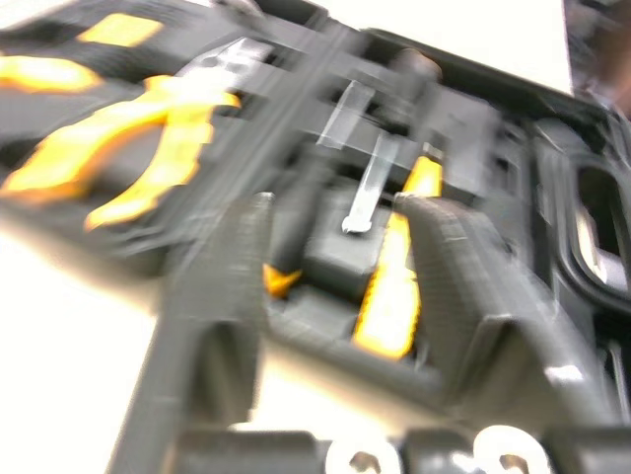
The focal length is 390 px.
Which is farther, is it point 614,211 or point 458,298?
point 614,211

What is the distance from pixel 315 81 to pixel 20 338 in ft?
0.610

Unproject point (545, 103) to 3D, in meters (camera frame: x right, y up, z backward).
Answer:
(0.156, 0.088, -0.257)

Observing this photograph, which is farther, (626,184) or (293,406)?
(626,184)

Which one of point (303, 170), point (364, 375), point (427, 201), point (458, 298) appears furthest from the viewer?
point (303, 170)

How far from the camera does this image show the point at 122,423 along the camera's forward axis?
0.054 m

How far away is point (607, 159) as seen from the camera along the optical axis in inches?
9.11

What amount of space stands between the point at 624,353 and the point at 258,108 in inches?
7.71

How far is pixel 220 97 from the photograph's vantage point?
0.195m

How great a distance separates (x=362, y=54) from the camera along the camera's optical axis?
0.259 metres

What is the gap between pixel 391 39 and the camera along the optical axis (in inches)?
10.20

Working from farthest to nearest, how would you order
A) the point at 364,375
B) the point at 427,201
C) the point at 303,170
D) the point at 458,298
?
1. the point at 303,170
2. the point at 364,375
3. the point at 427,201
4. the point at 458,298

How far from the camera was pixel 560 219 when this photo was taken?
19.3cm

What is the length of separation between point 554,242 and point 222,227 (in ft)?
0.560

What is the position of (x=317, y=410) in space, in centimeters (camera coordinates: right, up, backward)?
(0.1, -5.9, -13.0)

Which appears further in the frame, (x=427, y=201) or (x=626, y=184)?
(x=626, y=184)

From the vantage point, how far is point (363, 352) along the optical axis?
0.430 feet

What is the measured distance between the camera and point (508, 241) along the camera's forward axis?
0.188m

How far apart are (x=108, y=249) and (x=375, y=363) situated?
0.101 metres

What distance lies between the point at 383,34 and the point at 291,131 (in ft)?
0.394

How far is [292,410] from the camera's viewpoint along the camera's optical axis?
129 mm

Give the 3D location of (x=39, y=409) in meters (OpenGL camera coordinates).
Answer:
(-0.087, -0.055, -0.121)
